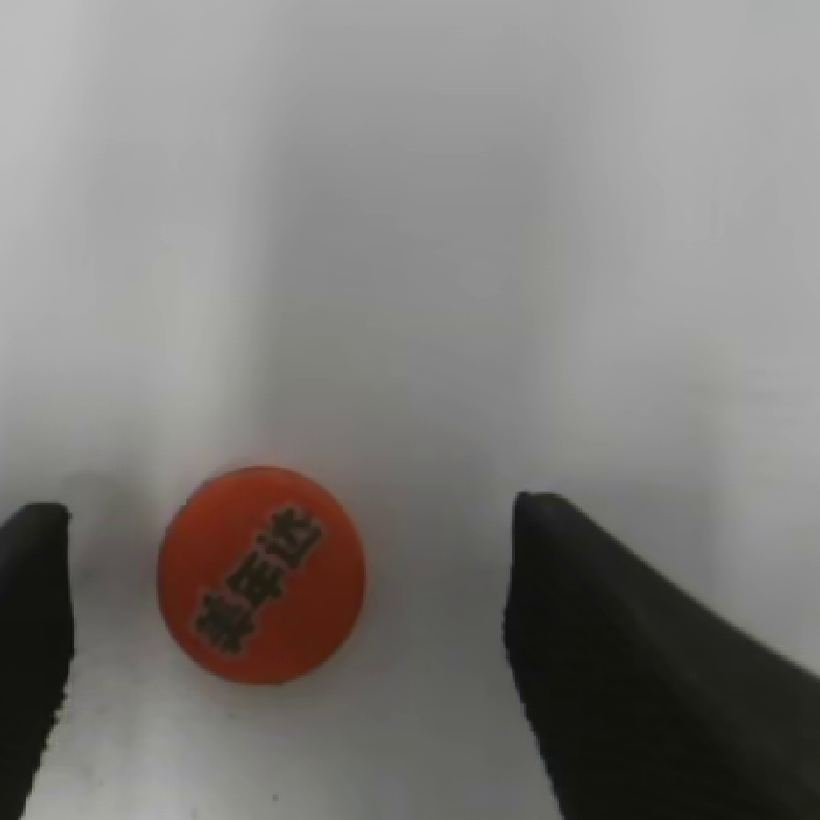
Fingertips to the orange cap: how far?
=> 0.5 centimetres.
